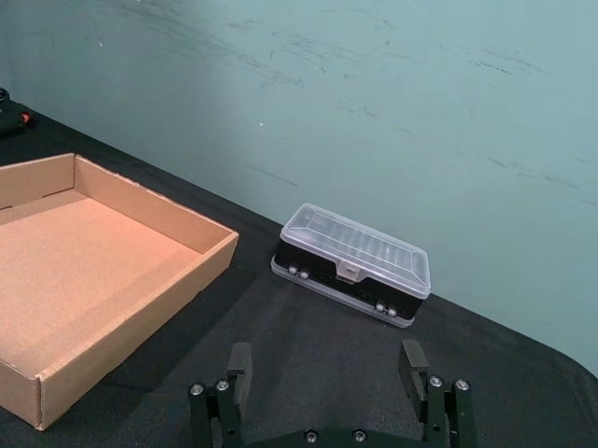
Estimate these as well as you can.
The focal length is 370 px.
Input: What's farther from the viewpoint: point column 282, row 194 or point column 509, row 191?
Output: Point column 282, row 194
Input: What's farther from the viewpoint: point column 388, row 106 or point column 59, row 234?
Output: Point column 388, row 106
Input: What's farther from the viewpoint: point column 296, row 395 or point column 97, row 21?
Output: Point column 97, row 21
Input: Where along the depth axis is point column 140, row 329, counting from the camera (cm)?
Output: Approximately 24.0 centimeters
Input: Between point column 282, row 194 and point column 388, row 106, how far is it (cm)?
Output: Approximately 26.8 centimeters
